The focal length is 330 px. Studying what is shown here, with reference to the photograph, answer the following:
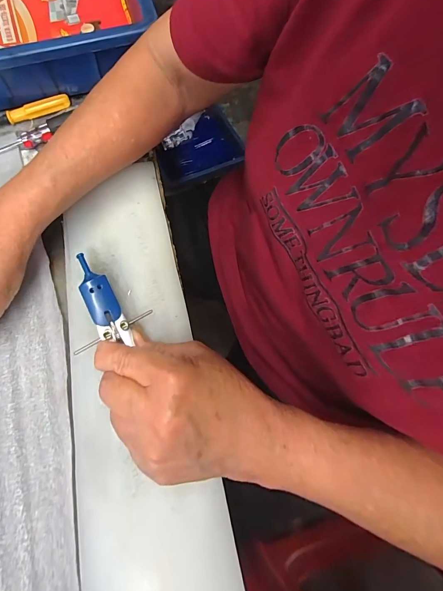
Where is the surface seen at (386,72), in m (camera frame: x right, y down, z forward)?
(0.073, -0.102, 0.140)

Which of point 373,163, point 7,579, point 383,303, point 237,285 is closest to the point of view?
point 373,163

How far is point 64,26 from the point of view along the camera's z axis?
322mm

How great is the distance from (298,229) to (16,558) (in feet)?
0.879

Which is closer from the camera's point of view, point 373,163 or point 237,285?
point 373,163

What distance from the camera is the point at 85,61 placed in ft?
0.844

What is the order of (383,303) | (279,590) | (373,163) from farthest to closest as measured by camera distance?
1. (279,590)
2. (383,303)
3. (373,163)

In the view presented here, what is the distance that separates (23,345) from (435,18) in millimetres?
309

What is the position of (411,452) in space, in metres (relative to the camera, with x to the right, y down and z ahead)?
(0.104, 0.081, 0.247)

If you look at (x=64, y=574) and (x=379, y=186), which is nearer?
(x=379, y=186)

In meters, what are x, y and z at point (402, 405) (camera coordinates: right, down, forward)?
(0.096, 0.052, 0.229)

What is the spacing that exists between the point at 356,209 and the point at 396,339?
0.236 ft

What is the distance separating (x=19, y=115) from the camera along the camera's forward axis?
285 mm

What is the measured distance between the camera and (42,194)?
0.670ft

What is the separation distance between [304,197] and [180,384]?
13.2cm

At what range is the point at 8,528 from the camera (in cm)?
23.2

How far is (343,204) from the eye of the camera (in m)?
0.191

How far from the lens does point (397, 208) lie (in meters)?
0.163

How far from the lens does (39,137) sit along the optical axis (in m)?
0.278

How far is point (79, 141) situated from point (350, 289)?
0.206m

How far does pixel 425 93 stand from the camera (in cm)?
13.6

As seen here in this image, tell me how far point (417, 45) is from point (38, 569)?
341 mm

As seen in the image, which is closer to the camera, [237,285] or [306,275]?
[306,275]
